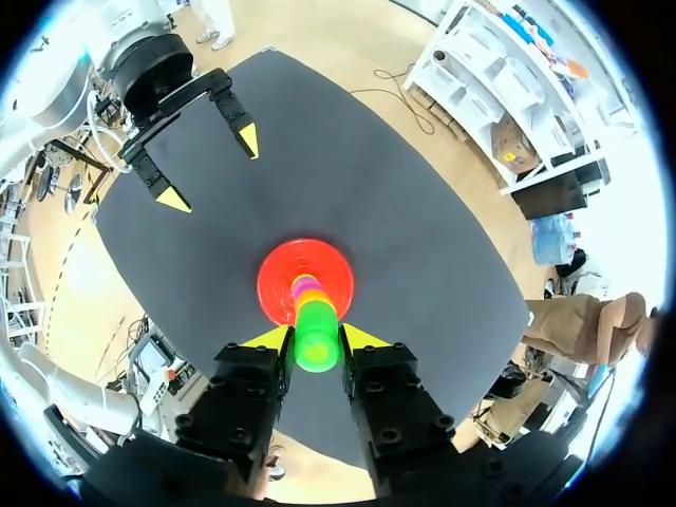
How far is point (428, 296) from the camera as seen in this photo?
0.429 meters

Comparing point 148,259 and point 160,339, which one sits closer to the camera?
point 148,259

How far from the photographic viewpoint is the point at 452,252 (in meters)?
0.443

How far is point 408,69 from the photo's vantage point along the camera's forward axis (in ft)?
4.340

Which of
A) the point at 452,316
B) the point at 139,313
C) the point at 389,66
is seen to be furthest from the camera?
the point at 389,66

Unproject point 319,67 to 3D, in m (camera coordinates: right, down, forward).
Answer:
(-0.039, -1.315, 1.245)

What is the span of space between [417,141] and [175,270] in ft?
4.849

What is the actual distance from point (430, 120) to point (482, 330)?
1.447m

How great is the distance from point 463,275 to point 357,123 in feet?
1.376

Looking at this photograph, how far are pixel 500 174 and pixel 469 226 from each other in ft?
4.845

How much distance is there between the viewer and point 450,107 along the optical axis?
1.134m

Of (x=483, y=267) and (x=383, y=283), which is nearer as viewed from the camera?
(x=383, y=283)

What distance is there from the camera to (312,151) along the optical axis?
41.9 cm

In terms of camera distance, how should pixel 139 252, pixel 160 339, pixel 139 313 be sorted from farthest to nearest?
pixel 139 313
pixel 160 339
pixel 139 252

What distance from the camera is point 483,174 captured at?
130.3 centimetres

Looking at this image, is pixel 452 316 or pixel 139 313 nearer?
pixel 452 316

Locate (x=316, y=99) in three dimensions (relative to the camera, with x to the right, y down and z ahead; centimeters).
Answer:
(-1.9, -33.3, 42.8)

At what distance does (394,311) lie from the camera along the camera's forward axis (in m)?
0.418

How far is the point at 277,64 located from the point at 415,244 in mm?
556

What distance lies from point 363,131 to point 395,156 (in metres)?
0.088

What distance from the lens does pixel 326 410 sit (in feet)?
1.271

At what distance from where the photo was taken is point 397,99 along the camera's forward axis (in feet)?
4.203

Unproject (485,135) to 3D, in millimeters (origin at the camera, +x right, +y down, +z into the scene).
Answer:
(1157, -801, 1152)
